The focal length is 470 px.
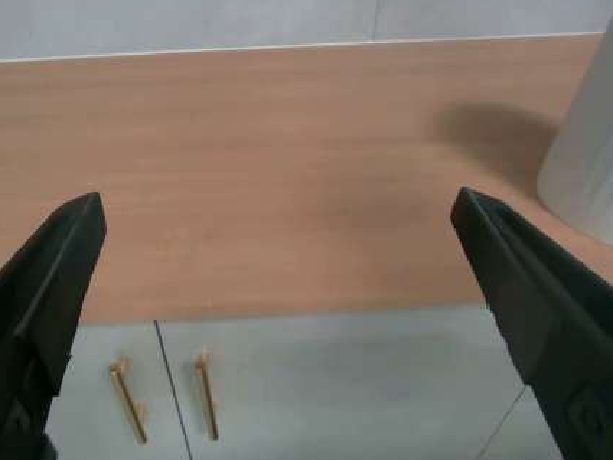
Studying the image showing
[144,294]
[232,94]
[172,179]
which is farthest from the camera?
[232,94]

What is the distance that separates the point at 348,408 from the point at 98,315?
0.33 meters

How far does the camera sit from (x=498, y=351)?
51.4 cm

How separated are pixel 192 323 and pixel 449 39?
2.513 ft

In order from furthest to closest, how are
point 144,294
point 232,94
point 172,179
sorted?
point 232,94 → point 172,179 → point 144,294

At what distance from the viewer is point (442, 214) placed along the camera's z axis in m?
0.51

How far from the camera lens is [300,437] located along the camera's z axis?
627 millimetres

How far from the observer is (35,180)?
1.700 feet

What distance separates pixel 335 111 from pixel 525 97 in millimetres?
288

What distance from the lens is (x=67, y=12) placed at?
0.76 meters

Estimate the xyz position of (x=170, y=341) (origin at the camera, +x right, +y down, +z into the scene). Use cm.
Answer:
(-12.3, 10.0, 41.4)

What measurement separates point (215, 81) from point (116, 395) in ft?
1.63

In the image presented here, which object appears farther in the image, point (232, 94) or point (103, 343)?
point (232, 94)

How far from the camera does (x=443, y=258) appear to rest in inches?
18.02

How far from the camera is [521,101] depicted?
2.373 feet

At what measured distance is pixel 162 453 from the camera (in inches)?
24.17

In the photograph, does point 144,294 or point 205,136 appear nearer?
point 144,294

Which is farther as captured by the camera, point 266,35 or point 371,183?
point 266,35

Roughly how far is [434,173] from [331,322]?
241 millimetres

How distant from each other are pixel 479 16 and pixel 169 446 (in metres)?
0.88

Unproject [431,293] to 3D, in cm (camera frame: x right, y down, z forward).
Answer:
(10.7, 5.5, 42.6)

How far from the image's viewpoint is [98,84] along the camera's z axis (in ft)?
2.37

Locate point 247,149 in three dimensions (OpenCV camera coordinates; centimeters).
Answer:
(-7.6, -10.2, 59.0)
